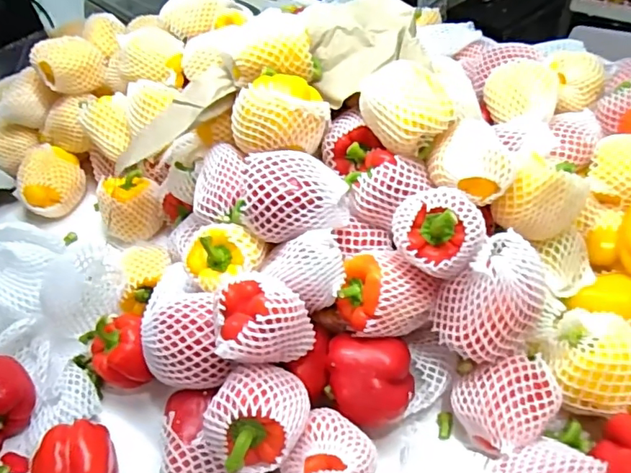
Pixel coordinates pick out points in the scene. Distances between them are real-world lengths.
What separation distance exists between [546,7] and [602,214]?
4.863ft

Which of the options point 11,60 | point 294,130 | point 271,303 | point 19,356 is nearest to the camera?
point 271,303

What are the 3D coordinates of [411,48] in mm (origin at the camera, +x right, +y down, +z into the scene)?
(121, -237, 658)

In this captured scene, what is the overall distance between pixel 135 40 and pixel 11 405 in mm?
551

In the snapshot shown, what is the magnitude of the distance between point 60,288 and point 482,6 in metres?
1.73

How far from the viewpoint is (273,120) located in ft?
1.99

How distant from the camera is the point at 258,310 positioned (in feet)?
1.61

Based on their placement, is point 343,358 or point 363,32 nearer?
point 343,358

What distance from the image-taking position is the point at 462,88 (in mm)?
645

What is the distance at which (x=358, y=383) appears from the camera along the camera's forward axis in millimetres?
547

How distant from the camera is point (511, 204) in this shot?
0.59 metres

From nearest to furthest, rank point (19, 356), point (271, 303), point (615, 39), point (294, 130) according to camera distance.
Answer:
point (271, 303)
point (294, 130)
point (19, 356)
point (615, 39)

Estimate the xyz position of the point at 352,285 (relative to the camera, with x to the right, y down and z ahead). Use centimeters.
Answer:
(4.0, 5.3, 56.0)

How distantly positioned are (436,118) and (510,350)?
25.6 cm

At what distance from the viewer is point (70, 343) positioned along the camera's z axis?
64.8 centimetres

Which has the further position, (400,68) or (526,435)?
(400,68)

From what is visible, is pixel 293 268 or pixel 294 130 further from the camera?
pixel 294 130

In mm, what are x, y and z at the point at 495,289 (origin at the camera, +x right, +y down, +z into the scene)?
(174, 51, 502)

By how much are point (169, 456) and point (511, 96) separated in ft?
2.07

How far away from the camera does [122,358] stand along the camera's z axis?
2.031 ft

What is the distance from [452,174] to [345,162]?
152 mm

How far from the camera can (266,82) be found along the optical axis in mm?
609

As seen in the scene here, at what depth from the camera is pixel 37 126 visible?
929 mm
